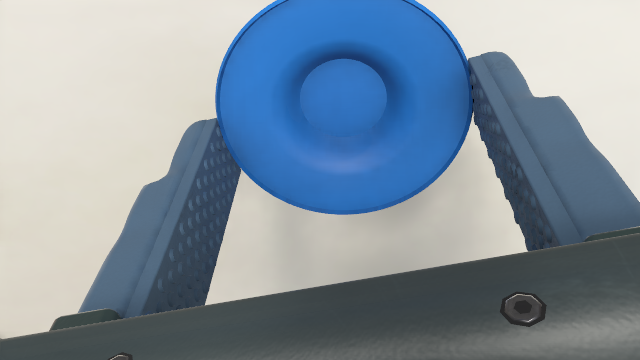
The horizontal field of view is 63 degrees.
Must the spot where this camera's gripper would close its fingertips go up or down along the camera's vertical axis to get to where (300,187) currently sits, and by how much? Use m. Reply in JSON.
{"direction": "down", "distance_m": 0.020}

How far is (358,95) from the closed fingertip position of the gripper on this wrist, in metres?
0.008

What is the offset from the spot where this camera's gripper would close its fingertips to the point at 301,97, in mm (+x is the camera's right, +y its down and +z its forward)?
(-13, -6, 2)

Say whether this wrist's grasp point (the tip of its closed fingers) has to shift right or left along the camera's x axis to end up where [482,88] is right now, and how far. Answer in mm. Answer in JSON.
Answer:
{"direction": "right", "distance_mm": 31}

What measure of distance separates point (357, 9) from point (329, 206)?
0.207ft

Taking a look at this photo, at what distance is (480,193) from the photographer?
0.837ft

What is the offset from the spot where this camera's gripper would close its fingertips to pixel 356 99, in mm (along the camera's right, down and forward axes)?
(3, -6, 2)

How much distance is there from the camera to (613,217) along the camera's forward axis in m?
0.080

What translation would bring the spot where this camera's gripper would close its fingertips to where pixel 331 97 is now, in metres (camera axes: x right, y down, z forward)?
(-0.004, -0.006, 0.002)

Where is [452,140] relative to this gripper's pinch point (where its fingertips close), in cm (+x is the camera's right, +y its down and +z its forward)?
(3.1, 0.7, -0.1)

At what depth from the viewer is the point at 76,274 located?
0.298 meters

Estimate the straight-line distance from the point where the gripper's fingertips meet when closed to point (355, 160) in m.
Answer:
0.015

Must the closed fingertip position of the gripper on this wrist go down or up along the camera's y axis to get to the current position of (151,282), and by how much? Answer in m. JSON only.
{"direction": "down", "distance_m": 0.038}

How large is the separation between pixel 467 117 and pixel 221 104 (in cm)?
6.9

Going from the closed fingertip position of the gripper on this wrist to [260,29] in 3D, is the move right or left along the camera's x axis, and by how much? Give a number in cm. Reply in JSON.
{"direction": "left", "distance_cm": 2.3}

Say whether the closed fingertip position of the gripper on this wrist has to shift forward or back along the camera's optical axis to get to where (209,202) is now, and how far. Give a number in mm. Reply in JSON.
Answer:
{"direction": "back", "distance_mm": 18}

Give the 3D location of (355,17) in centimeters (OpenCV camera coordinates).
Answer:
(0.9, -4.1, 13.1)

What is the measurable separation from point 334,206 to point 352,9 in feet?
0.206

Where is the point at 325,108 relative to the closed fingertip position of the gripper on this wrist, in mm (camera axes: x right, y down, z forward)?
(-6, -3, 4)

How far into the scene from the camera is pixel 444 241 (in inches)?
10.80
